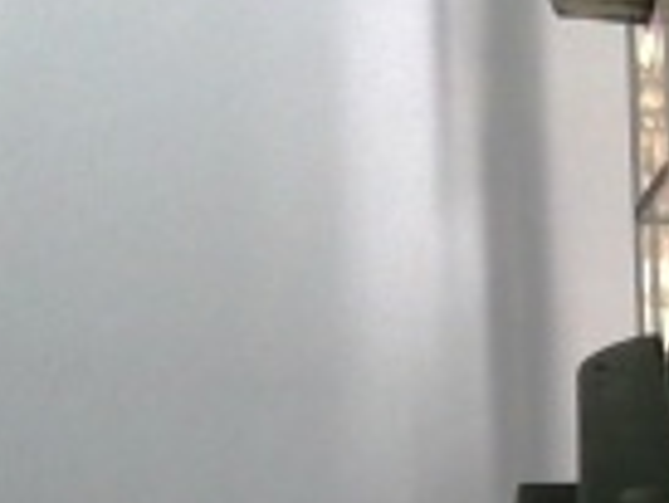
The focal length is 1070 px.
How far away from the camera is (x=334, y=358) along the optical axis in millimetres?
157

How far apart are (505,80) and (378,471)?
62 mm

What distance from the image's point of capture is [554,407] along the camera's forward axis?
0.502ft

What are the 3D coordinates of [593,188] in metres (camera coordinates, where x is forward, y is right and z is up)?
(0.161, 0.039, 0.010)

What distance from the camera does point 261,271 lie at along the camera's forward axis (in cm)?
16.1

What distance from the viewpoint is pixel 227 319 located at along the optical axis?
0.159 metres

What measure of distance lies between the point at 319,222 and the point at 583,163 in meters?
0.041

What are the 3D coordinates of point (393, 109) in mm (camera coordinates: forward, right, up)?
(166, 10, 21)

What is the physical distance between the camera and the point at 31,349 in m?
0.160

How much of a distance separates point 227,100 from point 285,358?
0.129 ft

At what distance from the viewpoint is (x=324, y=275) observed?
160 mm

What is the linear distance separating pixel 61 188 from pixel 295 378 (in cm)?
4.2

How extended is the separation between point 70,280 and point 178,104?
0.030 metres

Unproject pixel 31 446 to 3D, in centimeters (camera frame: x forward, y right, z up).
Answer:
(15.7, -4.0, -2.7)

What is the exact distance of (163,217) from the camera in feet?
0.537

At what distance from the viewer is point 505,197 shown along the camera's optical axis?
16.1cm

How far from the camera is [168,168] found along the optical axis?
16.5 cm
